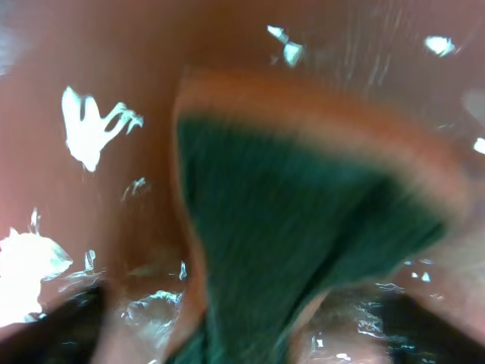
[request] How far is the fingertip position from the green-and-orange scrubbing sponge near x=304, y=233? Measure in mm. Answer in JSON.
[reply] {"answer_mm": 31}
